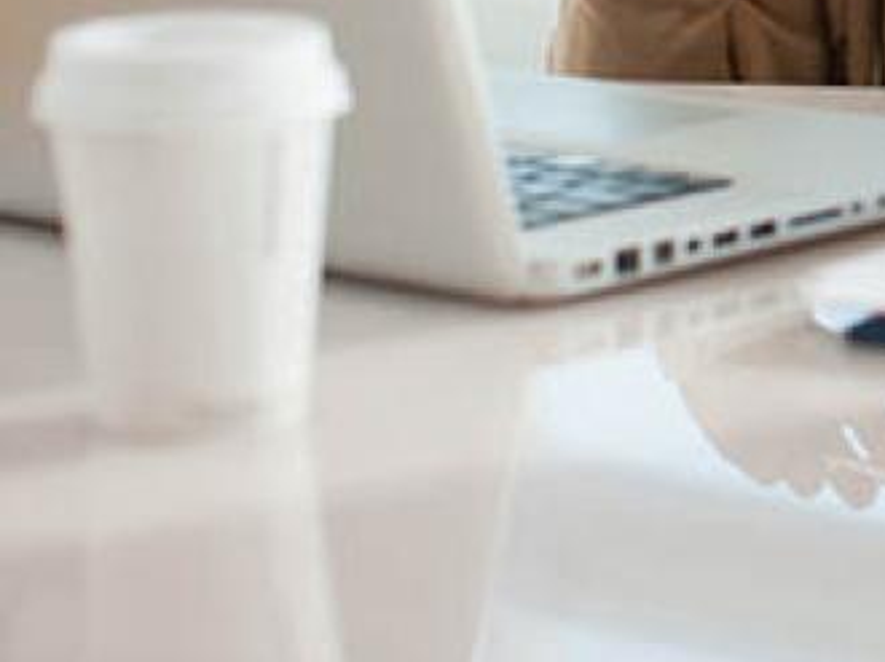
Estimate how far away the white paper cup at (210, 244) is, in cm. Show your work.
Edges: (183, 12), (183, 428)
True size: about 10.7 cm
Apparent size = 428 - 12 = 416 px
Focal length: about 5960 px
Depth = focal length * true size / apparent size = 5960 * 10.7 / 416 = 153.3 cm
